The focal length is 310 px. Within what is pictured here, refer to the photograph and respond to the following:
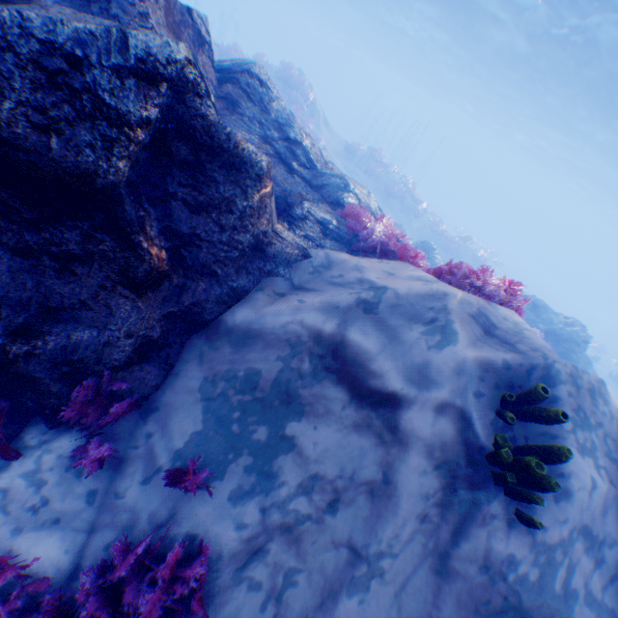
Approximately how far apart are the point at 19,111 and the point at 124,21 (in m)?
2.83

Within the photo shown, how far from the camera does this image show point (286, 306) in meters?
3.99

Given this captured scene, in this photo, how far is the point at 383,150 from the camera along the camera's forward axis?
49.2 metres

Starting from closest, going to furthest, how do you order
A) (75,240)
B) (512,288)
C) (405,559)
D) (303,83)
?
(75,240) → (405,559) → (512,288) → (303,83)

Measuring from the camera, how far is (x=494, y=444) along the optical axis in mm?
3055

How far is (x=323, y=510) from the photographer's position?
3051mm

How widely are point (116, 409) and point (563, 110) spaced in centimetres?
3587

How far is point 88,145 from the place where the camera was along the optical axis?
2.21 metres

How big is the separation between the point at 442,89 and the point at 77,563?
2193 inches

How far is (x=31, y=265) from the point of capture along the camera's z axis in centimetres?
267

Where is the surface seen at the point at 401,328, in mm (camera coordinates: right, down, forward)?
(1109, 238, 3717)

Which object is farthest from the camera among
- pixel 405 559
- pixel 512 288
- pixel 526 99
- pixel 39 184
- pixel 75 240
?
pixel 526 99

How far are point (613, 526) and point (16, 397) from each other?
6.22m

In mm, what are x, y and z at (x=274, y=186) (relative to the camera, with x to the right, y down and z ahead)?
(-610, -2174, 5500)

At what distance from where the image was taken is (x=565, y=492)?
3021 mm

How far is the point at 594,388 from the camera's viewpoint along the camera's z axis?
373cm

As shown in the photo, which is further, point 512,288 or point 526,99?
point 526,99

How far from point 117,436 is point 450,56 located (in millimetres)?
40028

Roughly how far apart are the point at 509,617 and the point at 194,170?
5.29 m

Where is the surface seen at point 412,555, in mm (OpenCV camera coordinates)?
(984, 2338, 2928)

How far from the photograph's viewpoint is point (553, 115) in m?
27.2

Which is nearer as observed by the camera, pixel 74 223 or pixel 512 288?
pixel 74 223

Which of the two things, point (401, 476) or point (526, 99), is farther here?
point (526, 99)
